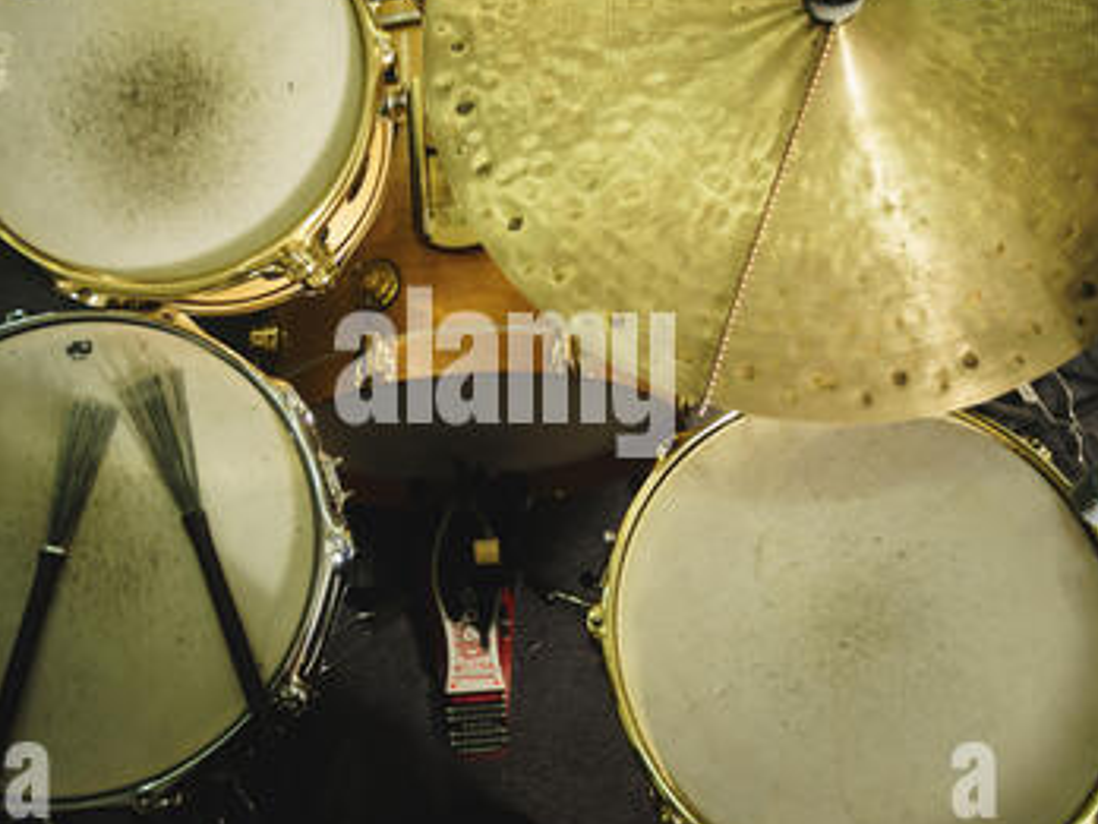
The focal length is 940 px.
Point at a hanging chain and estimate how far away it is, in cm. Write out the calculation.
Position in the image: (765, 219)
Edge pixels: (702, 412), (834, 26)
Size in the image = sqrt((834 - 702)^2 + (412 - 26)^2) = 408 px
Real size: about 23.3 cm
Depth = focal length * real size / size in the image = 940 * 23.3 / 408 = 53.7 cm
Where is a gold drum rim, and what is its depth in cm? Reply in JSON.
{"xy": [664, 778], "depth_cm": 69.0}
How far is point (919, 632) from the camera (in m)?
0.714
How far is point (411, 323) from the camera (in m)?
0.887
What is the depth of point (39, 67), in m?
0.715
